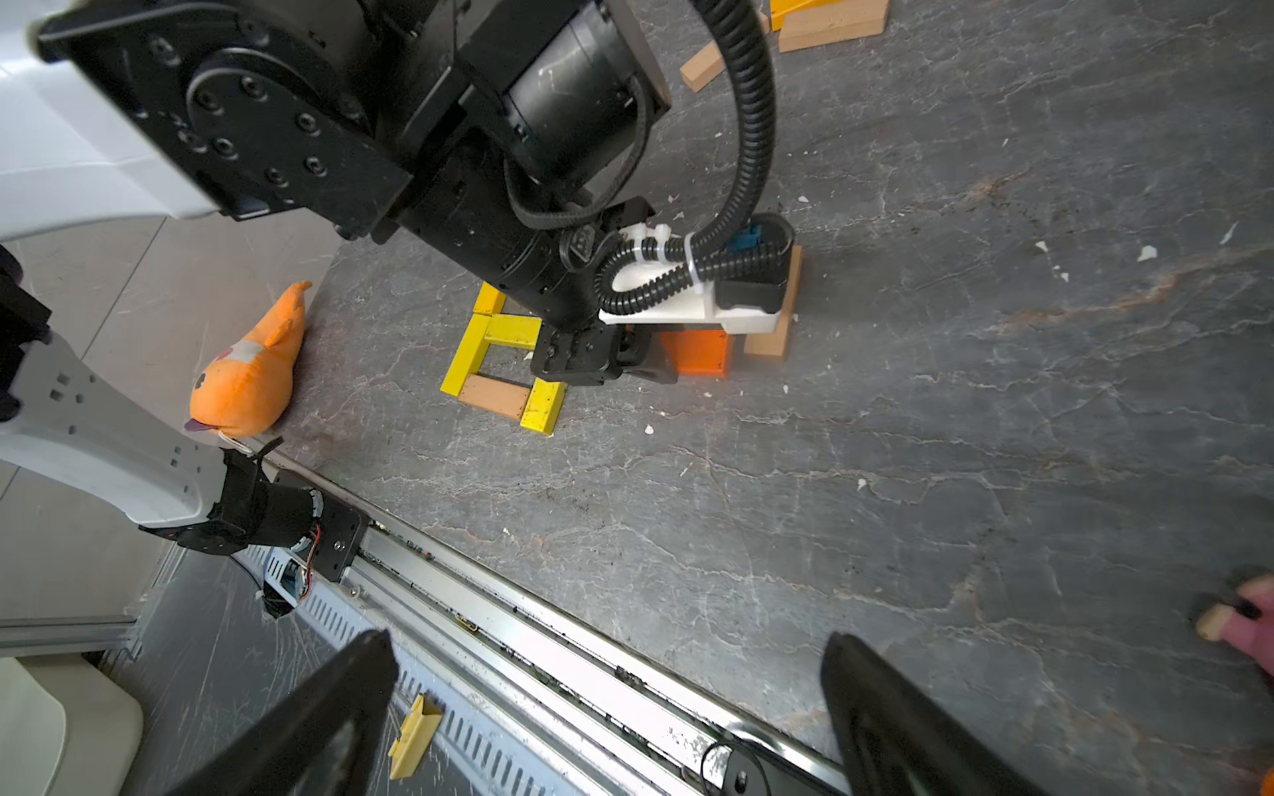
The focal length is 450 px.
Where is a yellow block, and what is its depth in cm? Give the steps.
Position in the image: (471, 352)
Edge pixels: (451, 395), (487, 316)
Span in pixels = √((487 - 451)² + (395 - 316)²) = 87 px
True span ≈ 8.9 cm
Depth = focal length × true span / span in pixels = 450 × 8.9 / 87 = 46.0 cm
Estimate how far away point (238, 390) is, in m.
0.558
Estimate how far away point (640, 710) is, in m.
0.308
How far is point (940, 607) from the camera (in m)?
0.257
